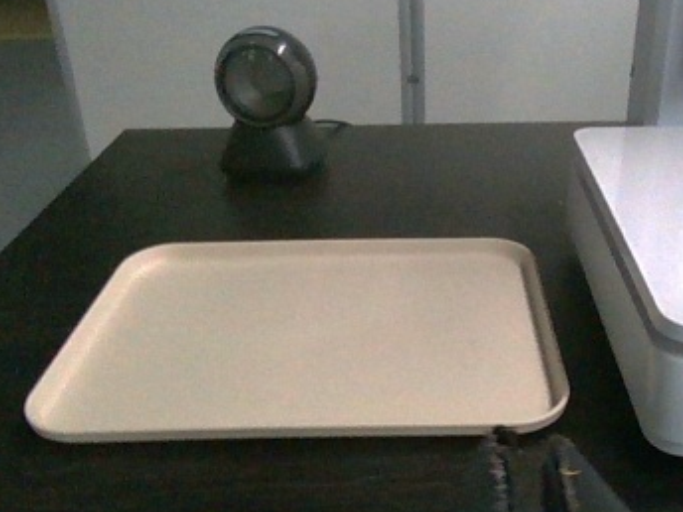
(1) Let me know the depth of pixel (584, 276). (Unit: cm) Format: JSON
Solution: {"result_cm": 55.9}
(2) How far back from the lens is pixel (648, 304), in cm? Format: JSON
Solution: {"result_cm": 36.9}
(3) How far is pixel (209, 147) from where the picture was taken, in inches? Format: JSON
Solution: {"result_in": 33.4}
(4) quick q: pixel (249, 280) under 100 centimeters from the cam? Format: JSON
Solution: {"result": true}
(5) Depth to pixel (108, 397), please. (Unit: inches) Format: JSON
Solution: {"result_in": 18.8}
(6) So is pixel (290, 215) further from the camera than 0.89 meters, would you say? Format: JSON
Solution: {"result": false}
